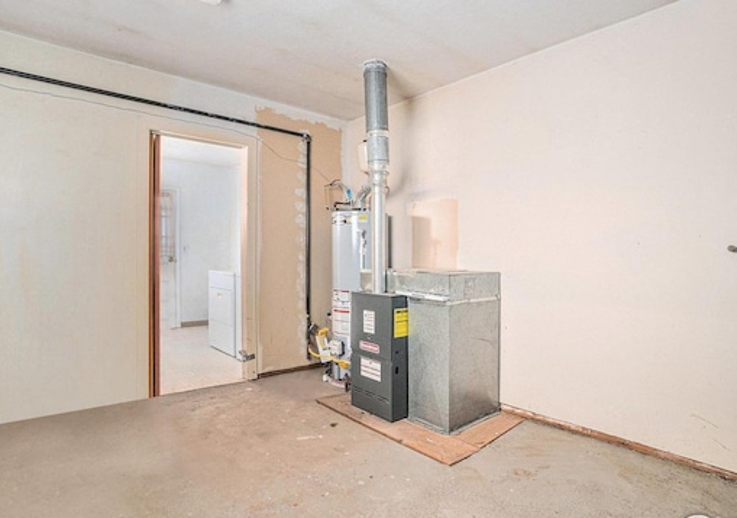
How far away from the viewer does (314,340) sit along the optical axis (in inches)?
155

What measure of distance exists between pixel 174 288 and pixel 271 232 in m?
3.50

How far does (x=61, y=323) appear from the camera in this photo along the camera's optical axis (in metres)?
2.82

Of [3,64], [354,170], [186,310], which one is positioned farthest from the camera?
[186,310]

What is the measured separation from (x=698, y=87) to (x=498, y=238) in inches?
52.2

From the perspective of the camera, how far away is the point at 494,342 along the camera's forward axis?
2.78 meters

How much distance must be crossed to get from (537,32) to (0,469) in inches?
146

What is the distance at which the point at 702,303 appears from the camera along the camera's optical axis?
198 cm

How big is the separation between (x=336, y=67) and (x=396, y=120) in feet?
2.63

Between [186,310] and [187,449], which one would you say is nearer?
[187,449]

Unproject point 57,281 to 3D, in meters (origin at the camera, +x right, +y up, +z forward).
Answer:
(-2.03, -0.16, 2.81)

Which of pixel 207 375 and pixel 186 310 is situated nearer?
pixel 207 375

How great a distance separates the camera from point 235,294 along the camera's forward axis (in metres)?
4.24

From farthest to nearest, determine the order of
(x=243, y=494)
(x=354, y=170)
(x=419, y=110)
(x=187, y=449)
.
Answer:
(x=354, y=170) > (x=419, y=110) > (x=187, y=449) > (x=243, y=494)

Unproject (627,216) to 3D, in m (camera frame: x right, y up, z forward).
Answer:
(1.46, 0.24, 2.26)

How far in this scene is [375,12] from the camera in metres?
2.33

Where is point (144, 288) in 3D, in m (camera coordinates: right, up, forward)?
(-1.63, -0.23, 3.10)

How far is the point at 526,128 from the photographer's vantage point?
274cm

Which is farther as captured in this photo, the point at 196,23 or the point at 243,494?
the point at 196,23

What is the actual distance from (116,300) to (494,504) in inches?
109

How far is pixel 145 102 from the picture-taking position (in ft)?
10.3

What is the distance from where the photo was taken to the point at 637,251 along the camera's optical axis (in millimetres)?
2216

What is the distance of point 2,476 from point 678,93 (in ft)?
12.6
